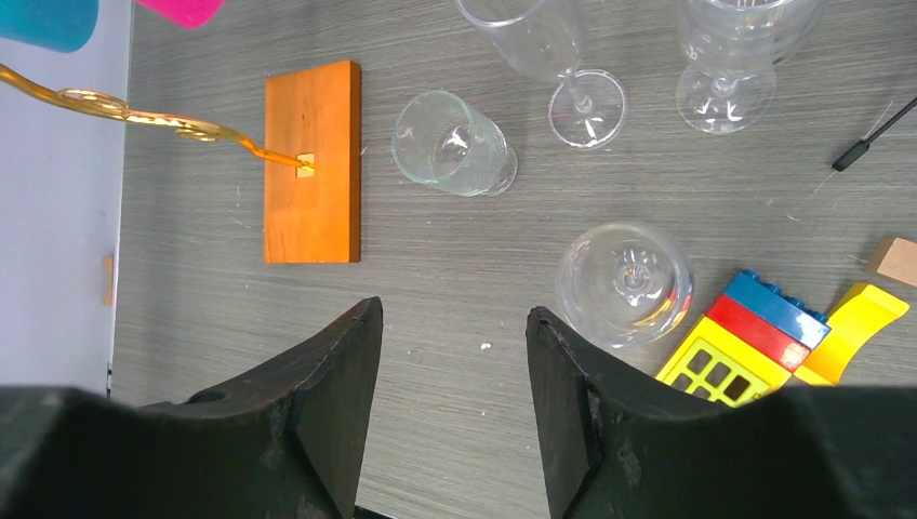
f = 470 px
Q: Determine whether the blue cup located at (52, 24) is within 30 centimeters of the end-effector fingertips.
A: No
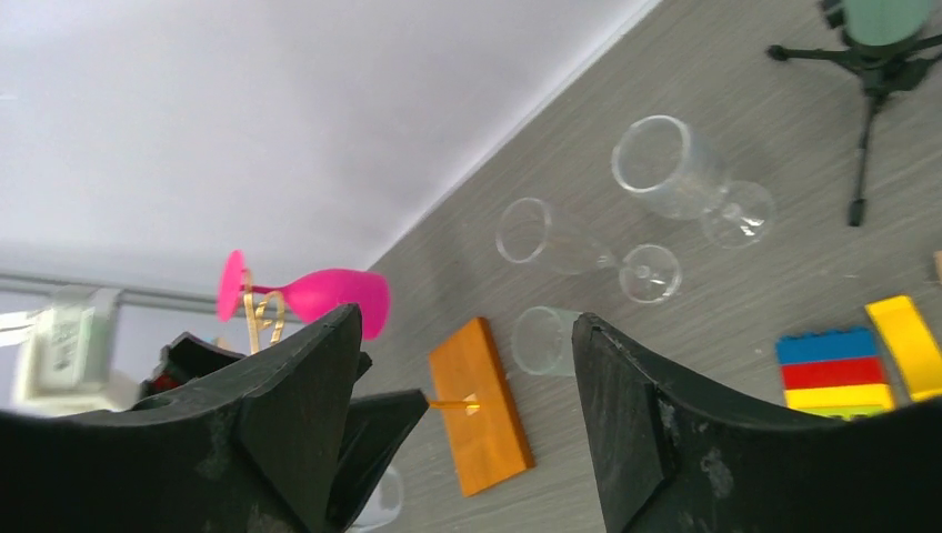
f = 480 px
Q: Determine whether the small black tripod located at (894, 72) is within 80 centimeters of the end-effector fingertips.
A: Yes
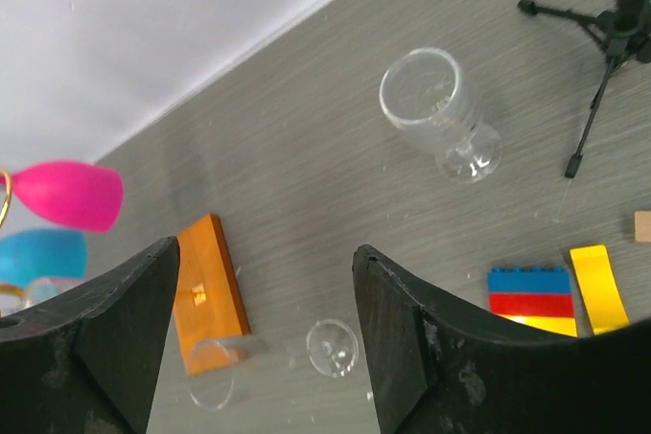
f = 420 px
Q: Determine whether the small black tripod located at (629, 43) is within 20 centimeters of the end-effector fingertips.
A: No
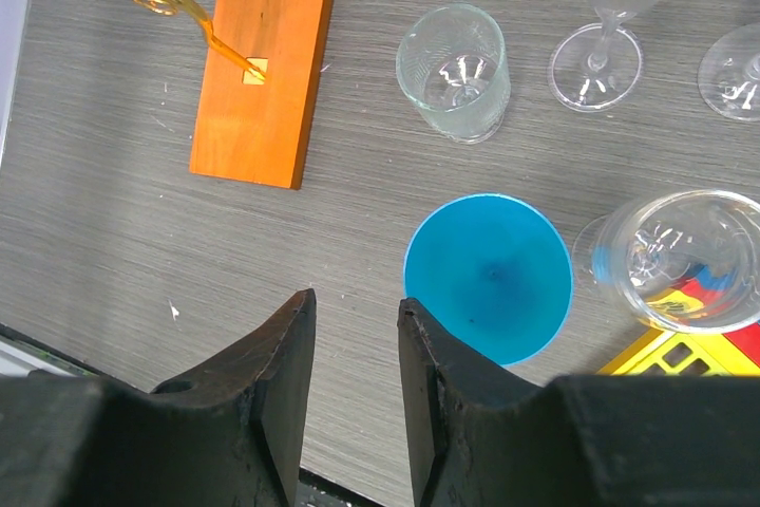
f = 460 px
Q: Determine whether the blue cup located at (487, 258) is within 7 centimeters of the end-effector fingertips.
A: No
